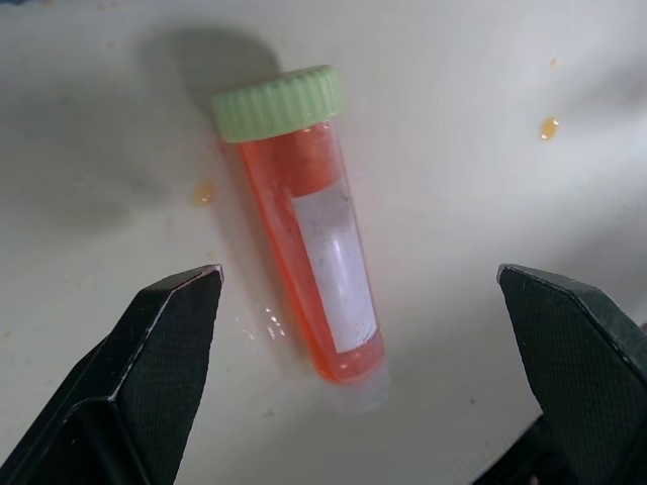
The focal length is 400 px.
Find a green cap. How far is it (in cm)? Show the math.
Position in the image: (284, 105)
Endpoints: (271, 80), (286, 132)
Size in pixels = sqrt((286 - 271)^2 + (132 - 80)^2) = 54 px
True size: about 1.4 cm
Distance = focal length * true size / size in pixels = 400 * 1.4 / 54 = 10.4 cm
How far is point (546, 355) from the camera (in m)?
0.081
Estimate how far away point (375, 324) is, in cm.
14.6
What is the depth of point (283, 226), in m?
0.122
